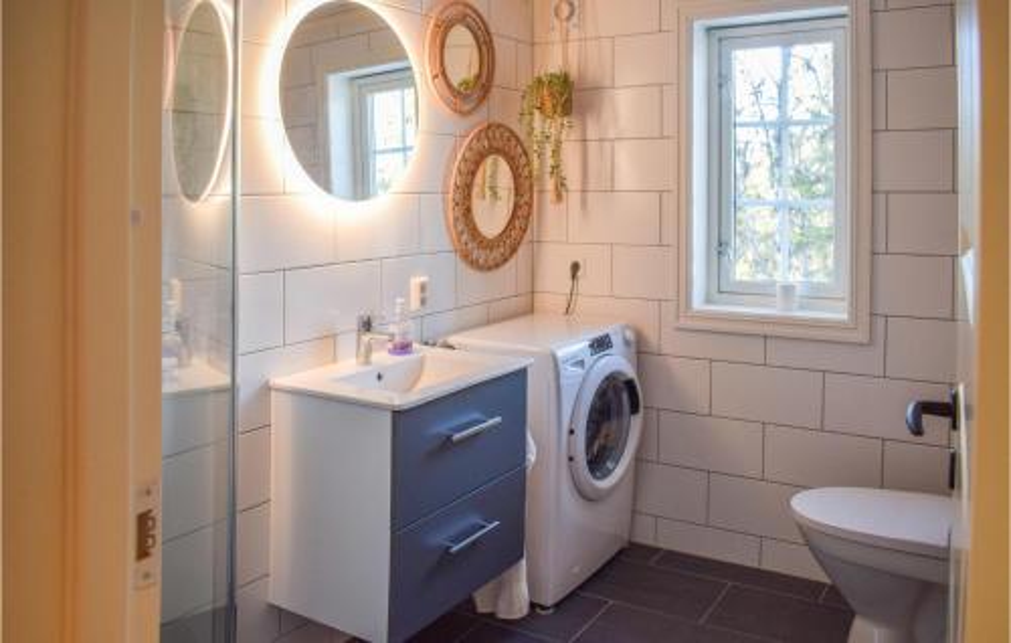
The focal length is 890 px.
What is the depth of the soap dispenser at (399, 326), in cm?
262.3
